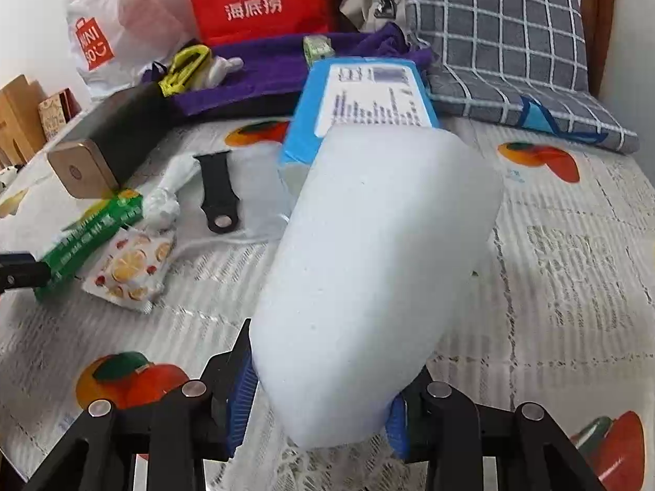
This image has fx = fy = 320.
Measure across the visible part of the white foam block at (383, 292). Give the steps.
True span: about 5.1 cm
Opposite edges: (278, 249), (449, 320)
Apparent span = sqrt((449 - 278)^2 + (320 - 249)^2) = 185 px
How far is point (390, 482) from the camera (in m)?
0.103
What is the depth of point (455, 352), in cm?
13.6
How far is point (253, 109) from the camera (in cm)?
29.6
